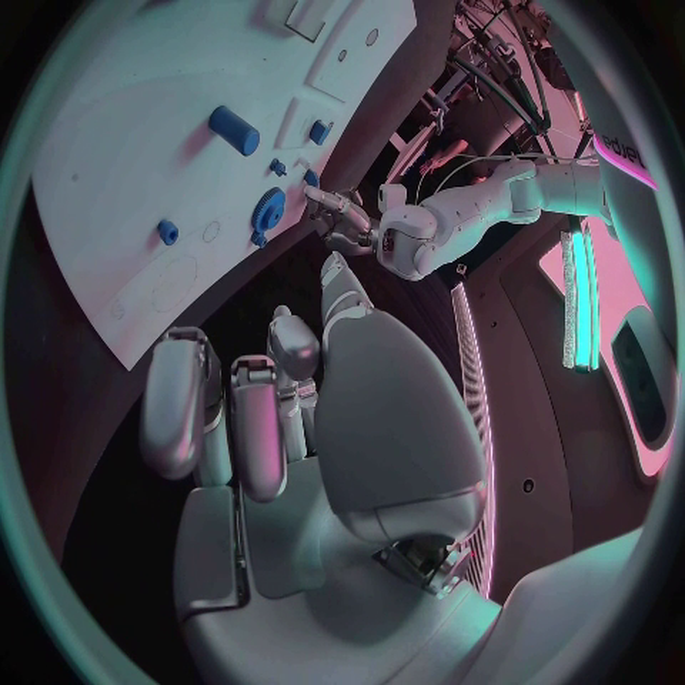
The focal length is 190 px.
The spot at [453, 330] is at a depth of 7 feet.
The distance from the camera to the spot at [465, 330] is 7 feet.
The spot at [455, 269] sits 8 feet from the camera.
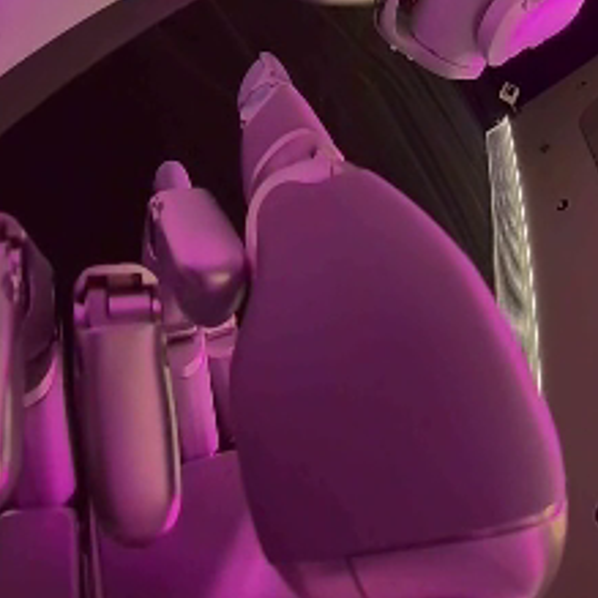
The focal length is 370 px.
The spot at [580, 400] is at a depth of 4 feet.
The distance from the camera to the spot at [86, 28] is 1 foot.
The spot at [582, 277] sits 5 feet from the camera.
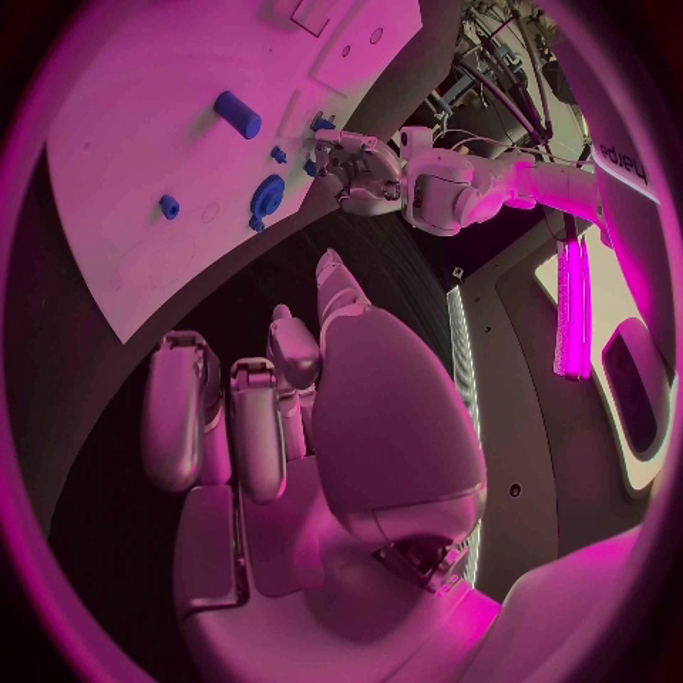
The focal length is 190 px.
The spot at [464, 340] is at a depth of 6 feet.
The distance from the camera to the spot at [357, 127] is 1 foot.
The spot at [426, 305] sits 7 feet from the camera.
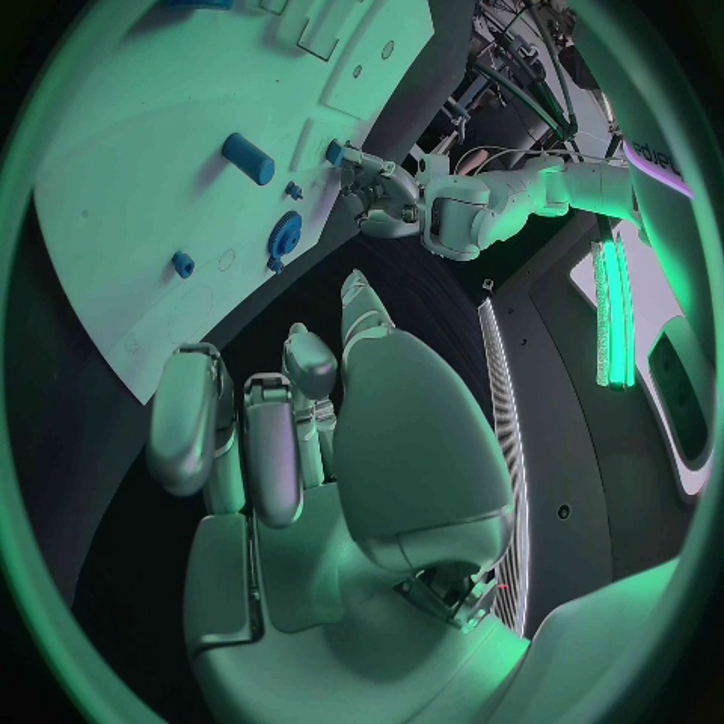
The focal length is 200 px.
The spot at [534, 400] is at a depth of 4 feet.
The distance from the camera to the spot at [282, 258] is 1 foot.
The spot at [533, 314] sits 6 feet from the camera.
